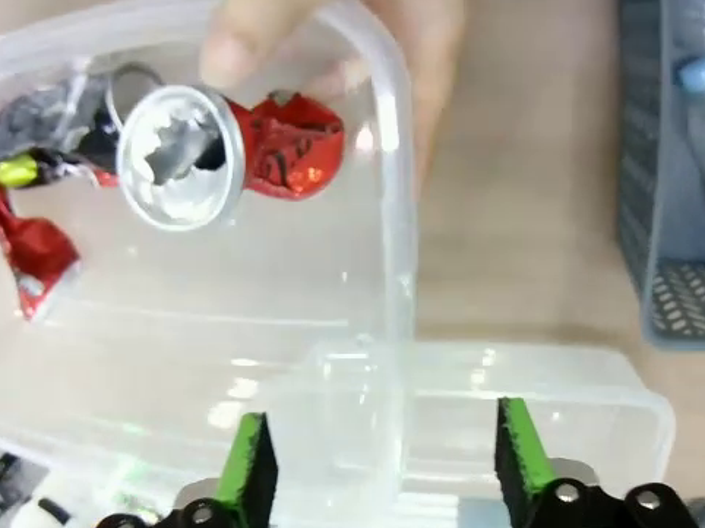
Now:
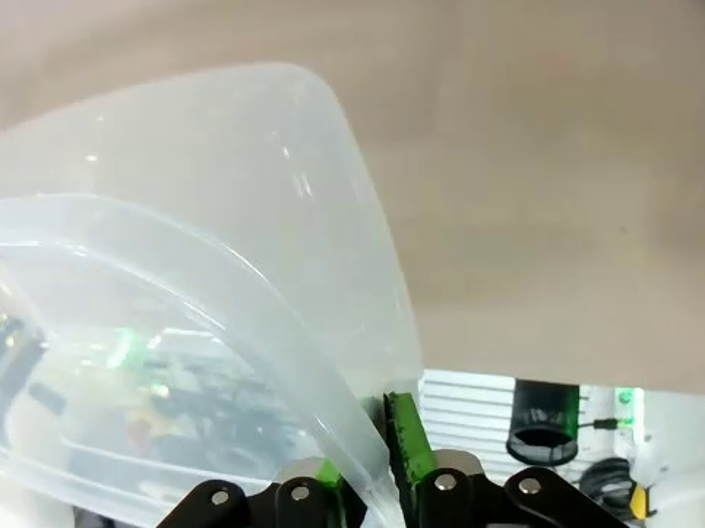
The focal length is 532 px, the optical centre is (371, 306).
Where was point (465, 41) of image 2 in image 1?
[431, 274]
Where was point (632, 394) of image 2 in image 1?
hidden
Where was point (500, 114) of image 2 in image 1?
[450, 318]
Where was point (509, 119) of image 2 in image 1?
[455, 321]
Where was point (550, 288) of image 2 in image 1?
[481, 429]
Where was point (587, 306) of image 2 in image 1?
hidden
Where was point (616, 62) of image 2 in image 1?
[522, 285]
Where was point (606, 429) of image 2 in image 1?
out of view
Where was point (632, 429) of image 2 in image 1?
out of view
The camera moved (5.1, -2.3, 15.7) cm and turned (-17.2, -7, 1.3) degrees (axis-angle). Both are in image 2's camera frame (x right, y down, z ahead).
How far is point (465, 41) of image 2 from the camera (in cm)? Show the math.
Same point in image 1: (431, 274)
Lens distortion: too large to triangulate
Depth ≈ 23.7 cm
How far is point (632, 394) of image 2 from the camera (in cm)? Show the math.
Same point in image 1: hidden, so can't triangulate
Depth ≈ 53.8 cm
